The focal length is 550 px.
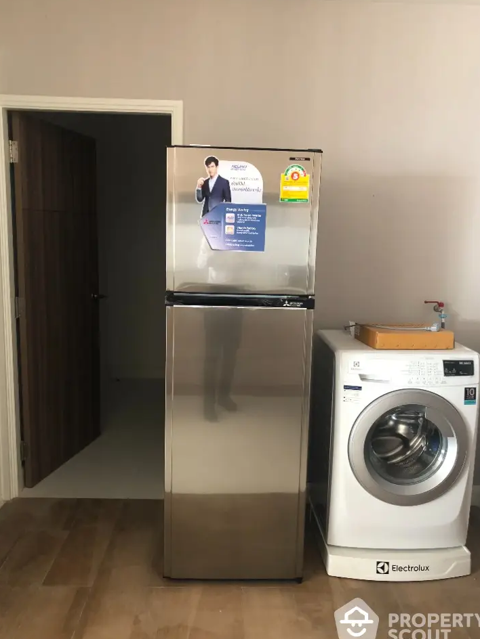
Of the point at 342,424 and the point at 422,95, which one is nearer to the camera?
the point at 342,424

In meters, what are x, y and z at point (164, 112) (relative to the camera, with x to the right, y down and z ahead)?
(-0.38, -1.04, 2.76)

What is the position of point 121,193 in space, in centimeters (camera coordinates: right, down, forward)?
(-110, -118, 513)

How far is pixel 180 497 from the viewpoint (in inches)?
89.3

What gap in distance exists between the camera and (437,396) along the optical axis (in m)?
2.30

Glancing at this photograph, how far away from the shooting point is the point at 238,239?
2109 millimetres

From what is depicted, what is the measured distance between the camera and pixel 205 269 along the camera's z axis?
213 centimetres

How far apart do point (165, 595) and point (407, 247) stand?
2.03 m

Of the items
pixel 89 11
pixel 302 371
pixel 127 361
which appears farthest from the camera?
pixel 127 361

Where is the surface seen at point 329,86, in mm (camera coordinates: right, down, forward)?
(451, -1171, 2756)

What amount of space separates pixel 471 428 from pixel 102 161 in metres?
4.02

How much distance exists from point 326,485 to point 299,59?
6.78ft

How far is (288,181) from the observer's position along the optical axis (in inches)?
82.2

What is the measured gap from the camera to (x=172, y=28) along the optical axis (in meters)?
2.69

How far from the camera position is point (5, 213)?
111 inches

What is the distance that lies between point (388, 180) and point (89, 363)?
7.21 ft

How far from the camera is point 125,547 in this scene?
2.59 metres

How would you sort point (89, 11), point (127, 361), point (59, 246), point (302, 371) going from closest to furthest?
point (302, 371) → point (89, 11) → point (59, 246) → point (127, 361)

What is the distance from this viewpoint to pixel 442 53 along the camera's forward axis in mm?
2747

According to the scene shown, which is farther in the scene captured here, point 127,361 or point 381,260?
point 127,361

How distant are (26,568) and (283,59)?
2655 millimetres

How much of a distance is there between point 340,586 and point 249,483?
606 millimetres
